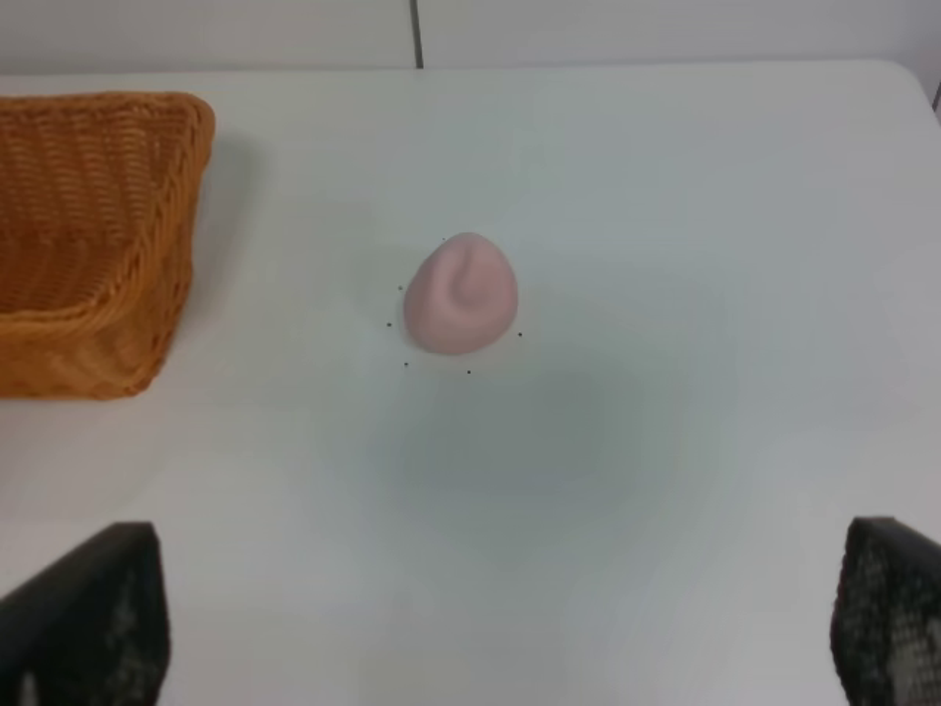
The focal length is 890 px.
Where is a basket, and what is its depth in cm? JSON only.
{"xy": [88, 250], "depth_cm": 56.3}
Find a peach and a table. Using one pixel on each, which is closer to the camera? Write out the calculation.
Peach: at (459, 294), depth ≈ 48.0 cm
Table: at (691, 206), depth ≈ 57.8 cm
Compare the depths: 48.0 < 57.8
Closer: peach
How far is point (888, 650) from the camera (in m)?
0.114
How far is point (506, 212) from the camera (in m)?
0.576
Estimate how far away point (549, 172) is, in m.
0.604
